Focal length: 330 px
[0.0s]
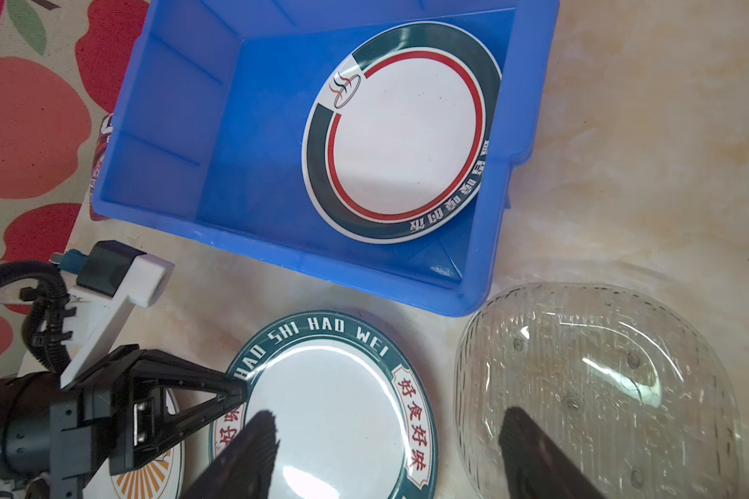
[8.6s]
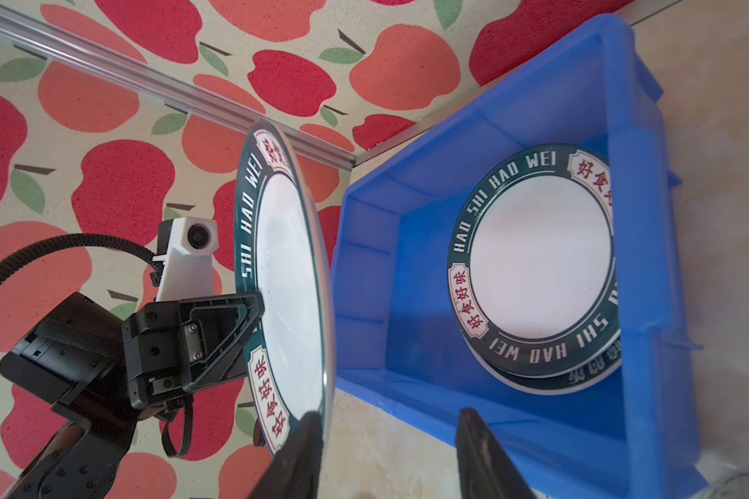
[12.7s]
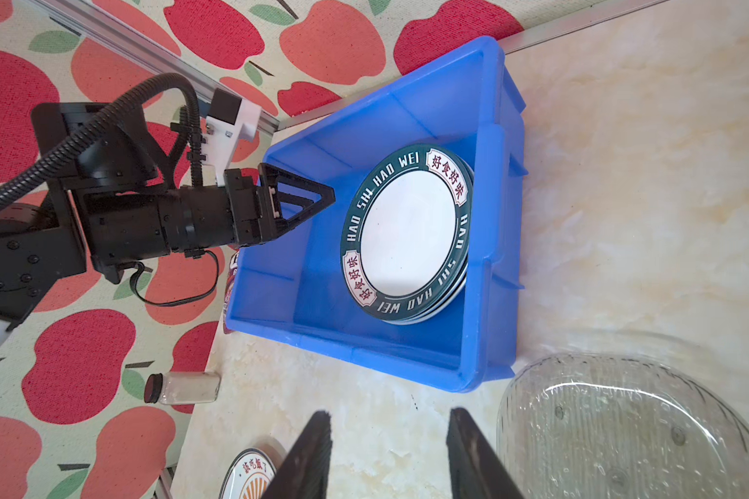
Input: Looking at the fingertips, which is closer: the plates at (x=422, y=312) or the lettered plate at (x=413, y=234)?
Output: The plates.
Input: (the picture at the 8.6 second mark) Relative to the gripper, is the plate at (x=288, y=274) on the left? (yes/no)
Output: Yes.
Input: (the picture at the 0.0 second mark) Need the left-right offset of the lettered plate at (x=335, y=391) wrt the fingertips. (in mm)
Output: Left by 41 mm.
